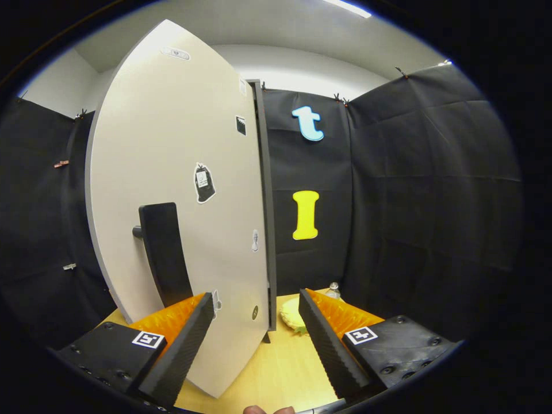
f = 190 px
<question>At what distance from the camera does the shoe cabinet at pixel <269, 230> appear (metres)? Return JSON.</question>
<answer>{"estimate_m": 0.433}</answer>
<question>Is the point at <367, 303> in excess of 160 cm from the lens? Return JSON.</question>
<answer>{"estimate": false}</answer>
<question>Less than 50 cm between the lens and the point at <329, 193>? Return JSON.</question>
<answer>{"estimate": false}</answer>
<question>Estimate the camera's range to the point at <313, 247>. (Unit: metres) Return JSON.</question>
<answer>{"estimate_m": 1.107}</answer>
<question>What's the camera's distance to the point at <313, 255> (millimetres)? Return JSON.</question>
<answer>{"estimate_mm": 1113}</answer>
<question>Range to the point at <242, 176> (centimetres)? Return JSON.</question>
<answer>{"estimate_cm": 33.7}</answer>
